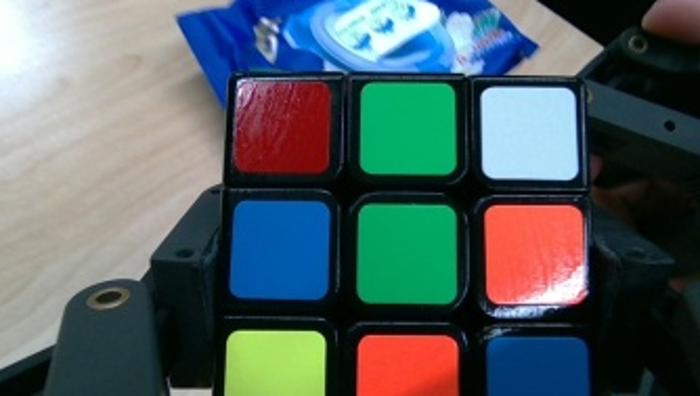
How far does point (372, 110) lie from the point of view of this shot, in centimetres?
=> It's 7.7 centimetres away.
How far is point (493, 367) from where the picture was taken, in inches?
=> 2.8 inches from the camera.
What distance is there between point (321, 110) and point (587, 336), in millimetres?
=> Estimated: 57 millimetres.
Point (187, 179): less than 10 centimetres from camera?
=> No.
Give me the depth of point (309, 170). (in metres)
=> It's 0.077 metres away.
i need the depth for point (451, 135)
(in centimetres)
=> It's about 7.6 centimetres away.
